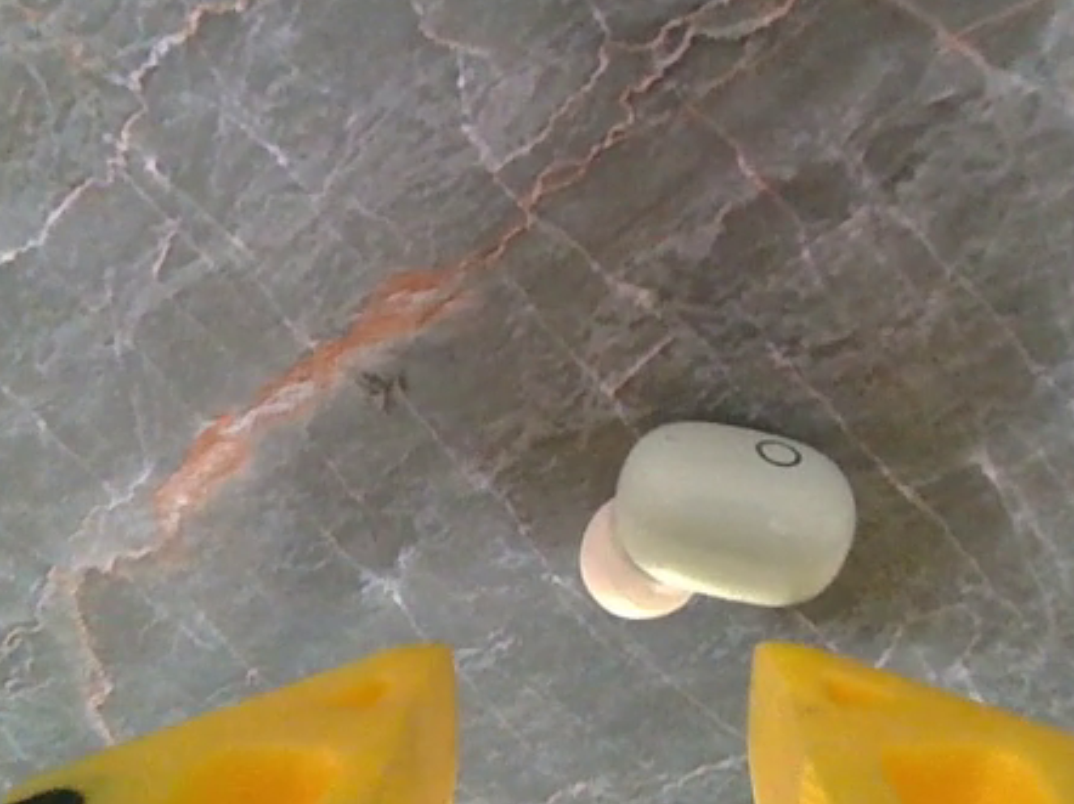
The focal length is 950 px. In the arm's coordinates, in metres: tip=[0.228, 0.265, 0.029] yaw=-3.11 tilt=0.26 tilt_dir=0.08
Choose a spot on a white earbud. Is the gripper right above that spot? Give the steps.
White earbud: at (732, 513)
Going straight down, the gripper lands at: (627, 617)
Error right in the image ≈ 0.011 m
Error up in the image ≈ 0.020 m
Image right, in the arm's axes = (cos(yaw), sin(yaw)) = (cos(-3.11), sin(-3.11)) = (-1.000, -0.032)
Image up, in the arm's axes = (-sin(yaw), cos(yaw)) = (0.032, -1.000)
Move = error right * image right + error up * image up = 0.011 * (-1.000, -0.032) + 0.020 * (0.032, -1.000) = (-0.010, -0.020) m
Target = tip + move = (0.228, 0.265) + (-0.010, -0.020) = (0.218, 0.245) m
Length of the move = sqrt((-0.010)^2 + (-0.020)^2) = 0.022 m
Lined up (within 0.02 m)? 0.022 >= 0.02, so no
